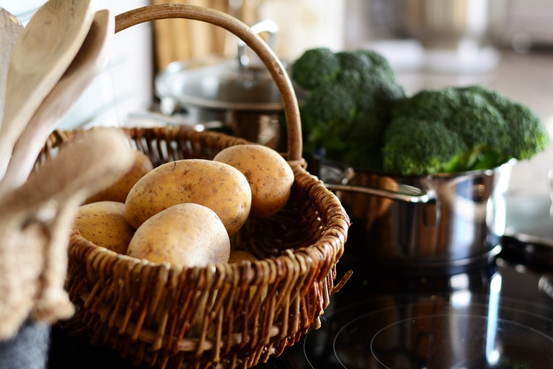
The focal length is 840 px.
The potato at pixel (x=191, y=189) is how far from the camera (mm)? Answer: 682 millimetres from the camera.
The broccoli at pixel (x=459, y=131) is how far from the camera (mm)? Answer: 854 millimetres from the camera.
The metal lid at pixel (x=222, y=80) is how far from the camera (mm)? Answer: 1093 millimetres from the camera.
The stainless steel pot at pixel (x=421, y=214) is how far from the camera (mm)? Answer: 821 millimetres from the camera.
The surface at (x=92, y=99) is how far from the camera (mm)? Answer: 972 millimetres from the camera.
